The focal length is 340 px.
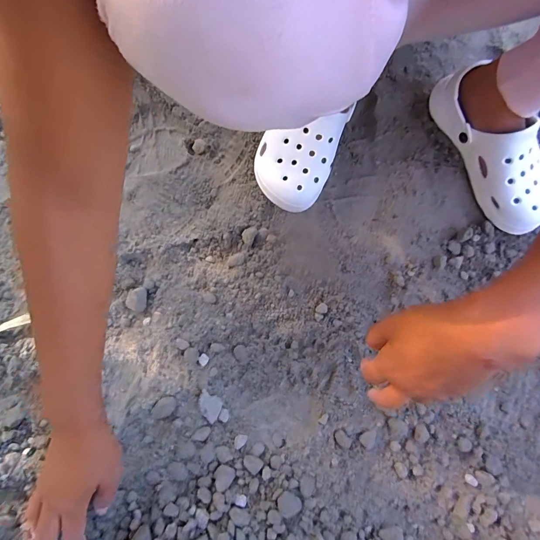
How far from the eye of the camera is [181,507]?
0.386m

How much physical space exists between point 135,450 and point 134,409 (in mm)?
48

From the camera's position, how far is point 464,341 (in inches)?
8.77

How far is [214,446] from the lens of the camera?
1.346ft

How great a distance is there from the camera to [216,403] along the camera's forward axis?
426 mm

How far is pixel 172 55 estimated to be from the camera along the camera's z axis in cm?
13.7

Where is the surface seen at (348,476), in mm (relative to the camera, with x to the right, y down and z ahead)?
(93, 243, 399)

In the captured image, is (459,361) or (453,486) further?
(453,486)

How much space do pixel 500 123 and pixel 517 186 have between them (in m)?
0.086

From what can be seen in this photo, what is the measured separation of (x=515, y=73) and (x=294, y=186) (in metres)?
0.275

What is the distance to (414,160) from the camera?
1.639ft

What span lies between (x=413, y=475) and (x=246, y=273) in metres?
0.327

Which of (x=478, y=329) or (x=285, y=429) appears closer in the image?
(x=478, y=329)

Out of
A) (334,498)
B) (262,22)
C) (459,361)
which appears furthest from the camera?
(334,498)

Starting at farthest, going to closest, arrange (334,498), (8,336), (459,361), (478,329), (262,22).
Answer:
(8,336) → (334,498) → (459,361) → (478,329) → (262,22)

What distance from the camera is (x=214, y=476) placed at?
0.402 m

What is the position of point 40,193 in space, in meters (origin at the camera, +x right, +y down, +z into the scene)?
(-0.171, -0.057, 0.251)

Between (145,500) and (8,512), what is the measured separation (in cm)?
15.5

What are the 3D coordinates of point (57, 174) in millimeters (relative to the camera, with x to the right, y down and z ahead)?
(-154, -69, 245)

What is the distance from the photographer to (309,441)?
418 millimetres

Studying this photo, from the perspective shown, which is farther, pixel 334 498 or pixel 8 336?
pixel 8 336

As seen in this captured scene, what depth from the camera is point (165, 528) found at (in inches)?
14.63

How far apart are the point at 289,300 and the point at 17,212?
31.6 cm
